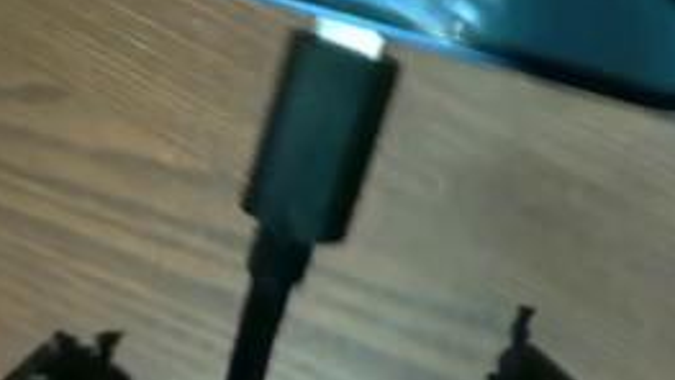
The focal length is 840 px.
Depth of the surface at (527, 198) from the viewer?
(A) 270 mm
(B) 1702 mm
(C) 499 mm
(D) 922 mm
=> (A) 270 mm
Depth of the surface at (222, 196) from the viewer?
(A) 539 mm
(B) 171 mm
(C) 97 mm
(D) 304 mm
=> (D) 304 mm
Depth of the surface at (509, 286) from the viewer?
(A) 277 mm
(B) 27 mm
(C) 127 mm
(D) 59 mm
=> (A) 277 mm
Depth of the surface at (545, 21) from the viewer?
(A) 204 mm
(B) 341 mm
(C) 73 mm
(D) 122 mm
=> (C) 73 mm
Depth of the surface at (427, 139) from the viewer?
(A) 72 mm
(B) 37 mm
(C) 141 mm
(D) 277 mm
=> (D) 277 mm
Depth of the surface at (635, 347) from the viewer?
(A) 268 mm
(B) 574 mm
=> (A) 268 mm
